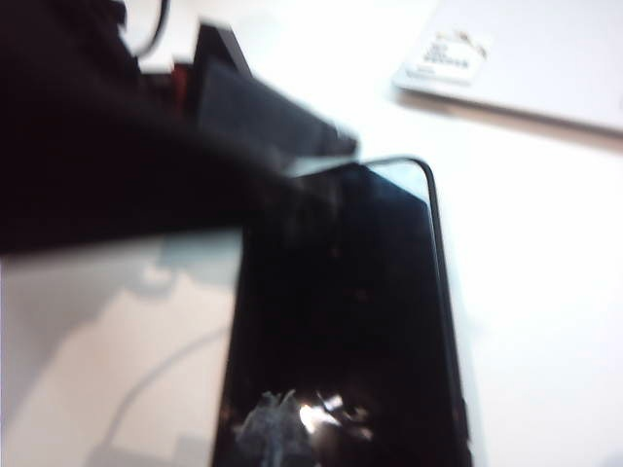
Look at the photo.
The distance from the fingertips to the phone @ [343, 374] is 55 mm.
